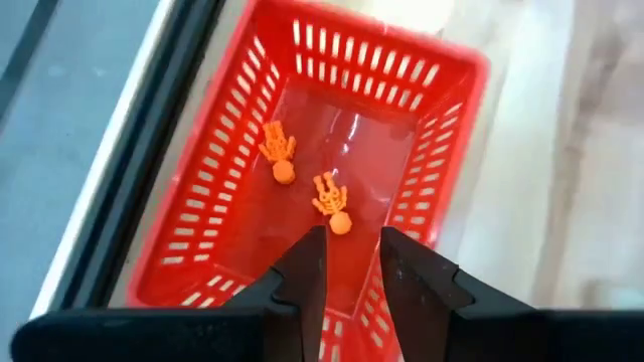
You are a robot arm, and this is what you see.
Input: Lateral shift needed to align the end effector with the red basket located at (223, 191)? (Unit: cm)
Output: Roughly 6.5 centimeters left for the red basket located at (223, 191).
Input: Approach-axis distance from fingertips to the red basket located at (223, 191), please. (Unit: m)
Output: Approx. 0.067 meters.
